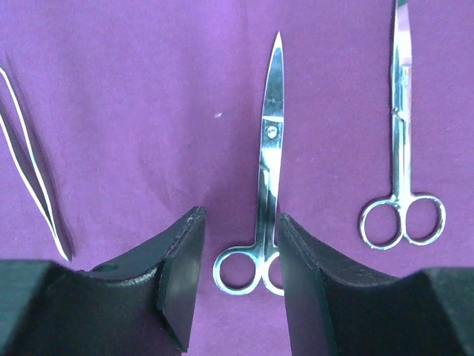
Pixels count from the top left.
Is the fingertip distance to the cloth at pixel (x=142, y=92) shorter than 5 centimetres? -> no
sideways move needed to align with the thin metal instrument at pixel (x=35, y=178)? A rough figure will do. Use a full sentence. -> The arm's lateral step to align the jaws with the thin metal instrument at pixel (x=35, y=178) is 0.10 metres to the left.
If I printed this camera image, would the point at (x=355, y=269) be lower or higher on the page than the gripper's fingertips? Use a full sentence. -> In the camera image, the point at (x=355, y=269) appears lower than the gripper's fingertips.
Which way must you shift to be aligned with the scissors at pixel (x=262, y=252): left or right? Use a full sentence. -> To line up with the scissors at pixel (x=262, y=252), the gripper must shift right.
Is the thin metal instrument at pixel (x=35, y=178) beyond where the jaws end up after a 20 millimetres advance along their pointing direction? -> no
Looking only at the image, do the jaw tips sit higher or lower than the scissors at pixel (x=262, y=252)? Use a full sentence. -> The jaw tips are higher in the image.
